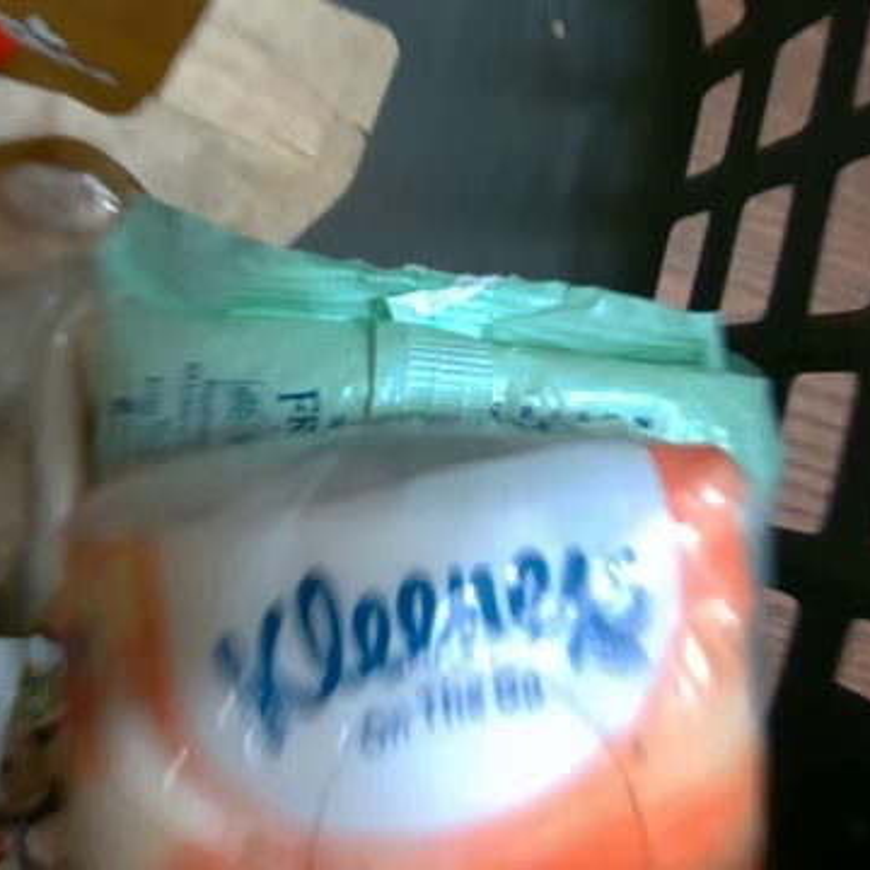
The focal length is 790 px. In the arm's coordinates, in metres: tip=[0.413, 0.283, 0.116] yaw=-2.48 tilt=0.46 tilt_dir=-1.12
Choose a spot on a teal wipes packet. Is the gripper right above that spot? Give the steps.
Teal wipes packet: at (254, 341)
Spot straight below the gripper: (307, 616)
Error right in the picture ≈ -0.010 m
Error up in the picture ≈ 0.043 m
Picture right, in the arm's axes = (cos(yaw), sin(yaw)) = (cos(-2.48), sin(-2.48)) = (-0.789, -0.614)
Picture up, in the arm's axes = (-sin(yaw), cos(yaw)) = (0.614, -0.789)
Move = error right × picture right + error up × picture up = -0.010 × (-0.789, -0.614) + 0.043 × (0.614, -0.789) = (0.034, -0.028) m
Goal = tip + move = (0.413, 0.283) + (0.034, -0.028) = (0.447, 0.255) m
Length of the move = √(0.034² + (-0.028)²) = 0.044 m
Lined up (within 0.02 m)? 0.044 ≥ 0.02, so no
